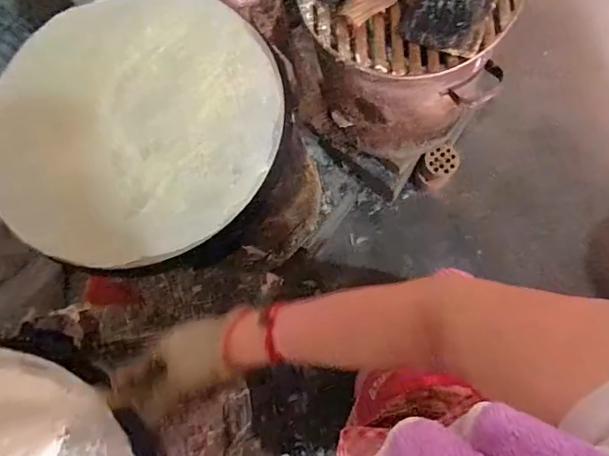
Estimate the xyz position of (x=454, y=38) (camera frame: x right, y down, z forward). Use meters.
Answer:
(0.229, -0.288, 0.611)

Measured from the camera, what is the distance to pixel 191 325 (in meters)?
0.456

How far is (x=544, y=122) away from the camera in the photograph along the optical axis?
1657mm

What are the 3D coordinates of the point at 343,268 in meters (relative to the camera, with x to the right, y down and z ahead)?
(0.122, 0.112, 1.293)

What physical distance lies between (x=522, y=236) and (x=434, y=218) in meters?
0.265

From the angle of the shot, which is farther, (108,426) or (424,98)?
(424,98)

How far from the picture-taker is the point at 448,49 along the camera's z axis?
62.1cm

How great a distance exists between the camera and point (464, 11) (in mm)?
608

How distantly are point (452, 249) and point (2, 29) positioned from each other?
144.9 centimetres

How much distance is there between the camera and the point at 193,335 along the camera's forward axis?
45.1cm

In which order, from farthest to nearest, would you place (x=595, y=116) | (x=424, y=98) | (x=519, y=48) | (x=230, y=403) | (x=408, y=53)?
(x=519, y=48), (x=595, y=116), (x=230, y=403), (x=424, y=98), (x=408, y=53)

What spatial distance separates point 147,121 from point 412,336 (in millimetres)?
422

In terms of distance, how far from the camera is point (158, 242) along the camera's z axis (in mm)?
554

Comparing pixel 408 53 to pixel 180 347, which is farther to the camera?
pixel 408 53

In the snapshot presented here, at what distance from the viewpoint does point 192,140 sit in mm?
582

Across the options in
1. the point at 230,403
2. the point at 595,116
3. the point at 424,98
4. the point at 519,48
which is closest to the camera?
the point at 424,98

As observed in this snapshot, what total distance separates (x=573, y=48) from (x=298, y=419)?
163.1 cm

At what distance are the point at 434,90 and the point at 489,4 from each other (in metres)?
0.161

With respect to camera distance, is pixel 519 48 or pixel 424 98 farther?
pixel 519 48

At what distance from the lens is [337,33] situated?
2.193 ft

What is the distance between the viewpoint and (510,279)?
1.272 m

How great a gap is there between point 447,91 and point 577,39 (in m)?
1.219

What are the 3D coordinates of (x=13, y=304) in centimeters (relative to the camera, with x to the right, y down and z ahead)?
(-76.0, 18.9, 131.8)
